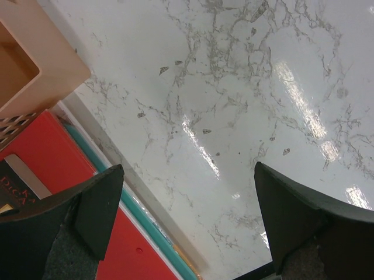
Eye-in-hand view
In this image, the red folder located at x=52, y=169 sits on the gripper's left.
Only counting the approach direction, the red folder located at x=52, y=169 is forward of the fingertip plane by 7 centimeters.
